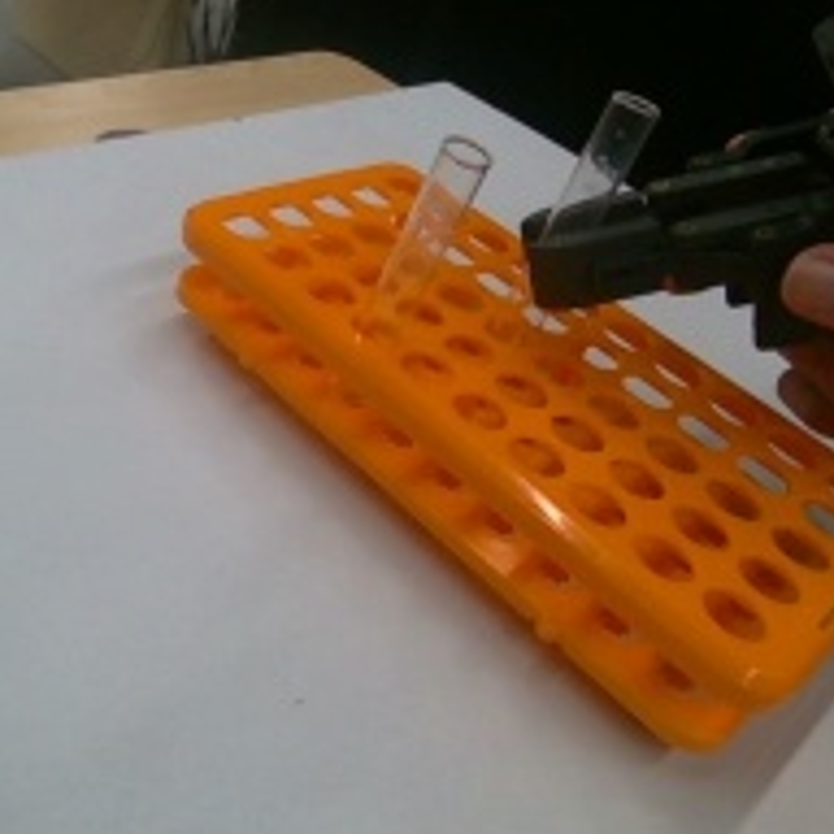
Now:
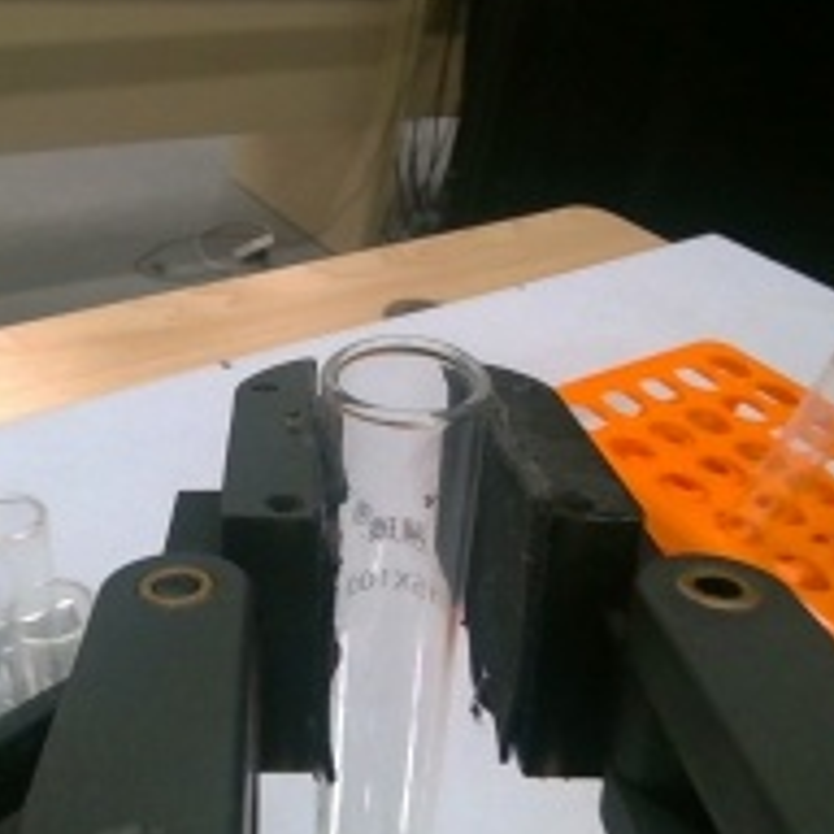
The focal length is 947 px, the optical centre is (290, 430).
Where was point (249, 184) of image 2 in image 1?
[35, 43]
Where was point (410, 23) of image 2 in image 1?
out of view
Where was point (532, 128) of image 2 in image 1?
out of view
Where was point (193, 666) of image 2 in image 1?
on the gripper
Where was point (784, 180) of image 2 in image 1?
[550, 53]
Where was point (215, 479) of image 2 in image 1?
out of view
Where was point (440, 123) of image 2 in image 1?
out of view
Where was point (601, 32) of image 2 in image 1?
out of view
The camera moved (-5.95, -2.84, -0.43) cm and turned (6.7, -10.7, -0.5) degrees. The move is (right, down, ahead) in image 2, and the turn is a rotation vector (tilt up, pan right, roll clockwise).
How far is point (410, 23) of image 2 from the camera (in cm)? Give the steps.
Same point in image 1: out of view, so can't triangulate
Depth by eye ≈ 175.5 cm
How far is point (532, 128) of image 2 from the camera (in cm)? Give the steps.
Same point in image 1: out of view, so can't triangulate
Depth by eye ≈ 146.5 cm
